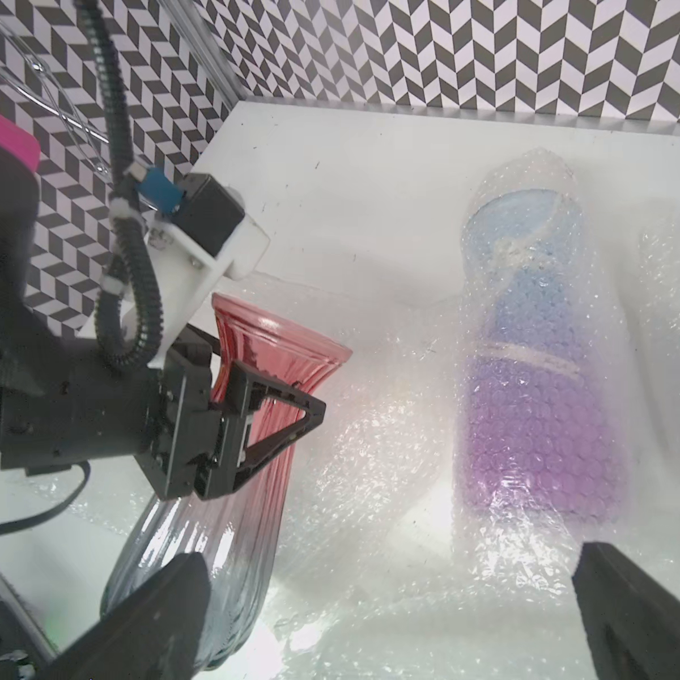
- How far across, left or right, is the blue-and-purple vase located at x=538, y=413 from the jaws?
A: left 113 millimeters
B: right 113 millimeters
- B
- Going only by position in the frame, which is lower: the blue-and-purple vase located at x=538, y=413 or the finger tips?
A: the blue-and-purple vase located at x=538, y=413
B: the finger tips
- B
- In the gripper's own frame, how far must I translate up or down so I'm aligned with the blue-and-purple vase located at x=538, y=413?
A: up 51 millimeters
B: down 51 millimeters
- B
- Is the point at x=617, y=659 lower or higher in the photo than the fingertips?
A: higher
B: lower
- B
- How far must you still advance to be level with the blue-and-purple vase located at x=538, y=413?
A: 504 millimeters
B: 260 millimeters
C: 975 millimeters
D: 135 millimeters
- D
